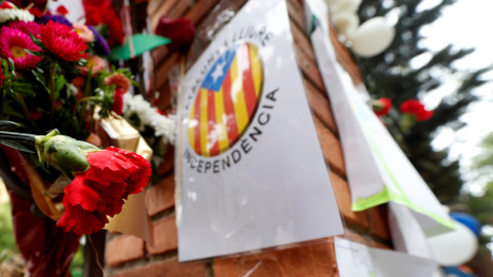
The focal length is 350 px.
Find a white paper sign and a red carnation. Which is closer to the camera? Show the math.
White paper sign: pixel (373, 150), depth ≈ 39.7 cm
Red carnation: pixel (92, 180), depth ≈ 22.3 cm
Compare the depths: 22.3 < 39.7
Closer to the camera: red carnation
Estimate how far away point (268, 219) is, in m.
0.347
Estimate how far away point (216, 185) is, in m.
0.406
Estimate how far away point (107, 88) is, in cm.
38.7
